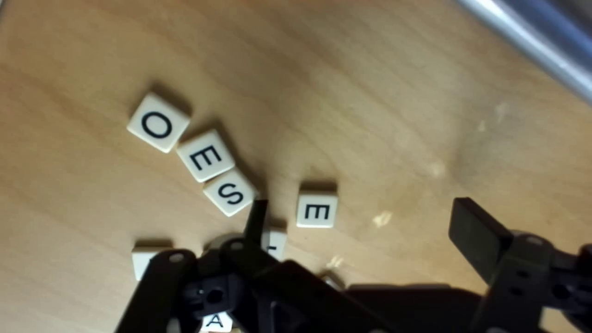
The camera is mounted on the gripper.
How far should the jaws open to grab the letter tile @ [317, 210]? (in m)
Around 0.02 meters, I'd say.
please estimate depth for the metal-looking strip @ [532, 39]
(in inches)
Its depth is about 5 inches.
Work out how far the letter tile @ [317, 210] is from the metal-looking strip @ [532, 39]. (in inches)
4 inches
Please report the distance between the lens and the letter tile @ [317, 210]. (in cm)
Estimated at 16 centimeters.
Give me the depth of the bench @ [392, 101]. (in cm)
I'd estimate 14 centimeters.
